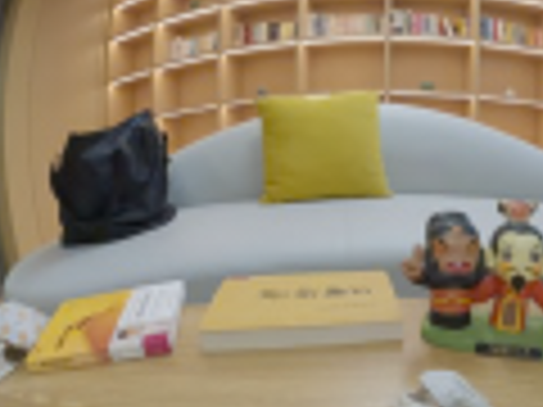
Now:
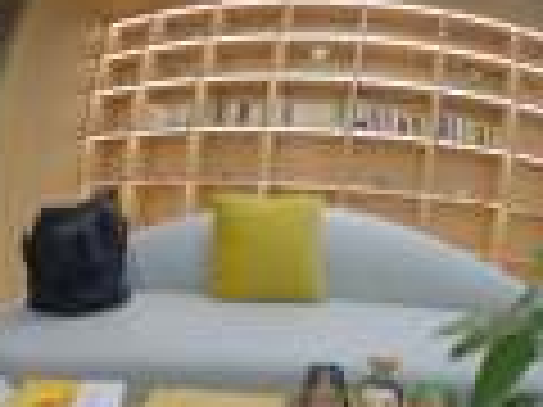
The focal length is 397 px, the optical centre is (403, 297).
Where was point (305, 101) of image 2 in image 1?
[338, 14]
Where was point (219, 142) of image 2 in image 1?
[251, 63]
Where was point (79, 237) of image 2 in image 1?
[115, 156]
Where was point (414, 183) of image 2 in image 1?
[459, 85]
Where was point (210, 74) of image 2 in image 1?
[233, 0]
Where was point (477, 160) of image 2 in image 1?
[521, 62]
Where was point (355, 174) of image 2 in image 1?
[397, 79]
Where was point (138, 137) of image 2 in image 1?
[163, 72]
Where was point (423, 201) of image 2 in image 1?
[471, 101]
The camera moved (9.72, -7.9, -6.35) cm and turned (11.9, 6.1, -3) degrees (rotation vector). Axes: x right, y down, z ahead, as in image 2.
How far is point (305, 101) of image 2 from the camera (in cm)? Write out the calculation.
Same point in image 1: (338, 14)
Lens distortion: too large to triangulate
Depth by eye ≈ 253.9 cm
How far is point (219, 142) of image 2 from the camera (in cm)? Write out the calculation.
Same point in image 1: (251, 63)
Lens distortion: too large to triangulate
Depth by eye ≈ 253.0 cm
